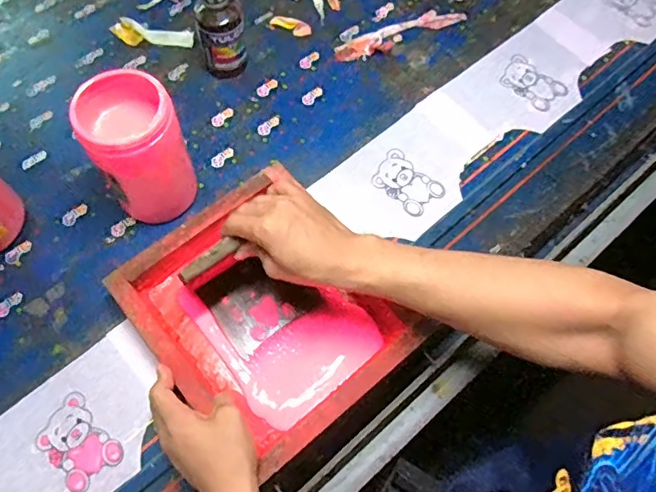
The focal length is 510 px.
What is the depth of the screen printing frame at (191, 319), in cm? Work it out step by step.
Edges: (184, 221), (350, 408)
Actual size ≈ 27.1 cm
Apparent size = sqrt((350 - 184)^2 + (408 - 221)^2) = 250 px
Depth = focal length * actual size / apparent size = 510 * 27.1 / 250 = 55.3 cm
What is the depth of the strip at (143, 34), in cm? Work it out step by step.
Edges: (110, 28), (193, 45)
Actual size ≈ 12.3 cm
Apparent size = sqrt((193 - 110)^2 + (45 - 28)^2) = 85 px
Depth = focal length * actual size / apparent size = 510 * 12.3 / 85 = 73.8 cm
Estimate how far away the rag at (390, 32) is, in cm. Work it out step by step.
Edges: (335, 59), (463, 13)
Actual size ≈ 19.7 cm
Apparent size = sqrt((463 - 335)^2 + (59 - 13)^2) = 136 px
Depth = focal length * actual size / apparent size = 510 * 19.7 / 136 = 73.9 cm
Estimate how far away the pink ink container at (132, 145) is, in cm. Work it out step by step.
Edges: (95, 75), (185, 211)
Actual size ≈ 17.6 cm
Apparent size = sqrt((185 - 95)^2 + (211 - 75)^2) = 163 px
Depth = focal length * actual size / apparent size = 510 * 17.6 / 163 = 55.1 cm
